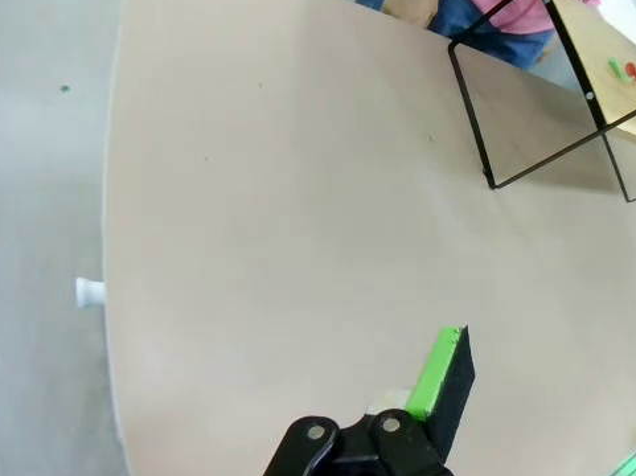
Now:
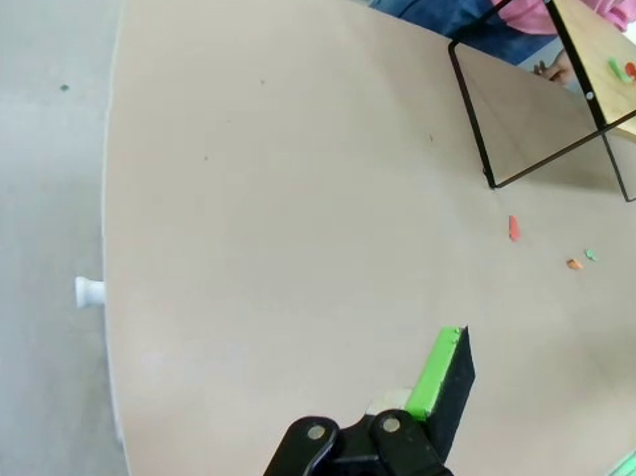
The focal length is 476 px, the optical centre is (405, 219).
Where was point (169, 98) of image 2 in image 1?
[169, 99]
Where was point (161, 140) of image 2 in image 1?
[162, 141]
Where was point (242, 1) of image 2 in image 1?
[242, 3]
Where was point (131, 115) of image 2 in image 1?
[131, 116]
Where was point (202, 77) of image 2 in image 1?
[202, 78]
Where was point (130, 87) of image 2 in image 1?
[130, 89]
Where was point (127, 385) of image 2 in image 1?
[127, 385]
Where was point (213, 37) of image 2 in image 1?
[213, 38]
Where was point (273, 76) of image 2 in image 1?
[272, 77]
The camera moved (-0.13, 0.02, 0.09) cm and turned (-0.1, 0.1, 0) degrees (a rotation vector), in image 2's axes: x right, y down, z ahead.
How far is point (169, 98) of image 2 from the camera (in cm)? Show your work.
Same point in image 1: (169, 99)
Lens distortion: too large to triangulate
Depth by eye: about 37.2 cm
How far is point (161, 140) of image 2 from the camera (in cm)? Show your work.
Same point in image 1: (162, 141)
Lens distortion: too large to triangulate
Depth by eye: about 35.9 cm
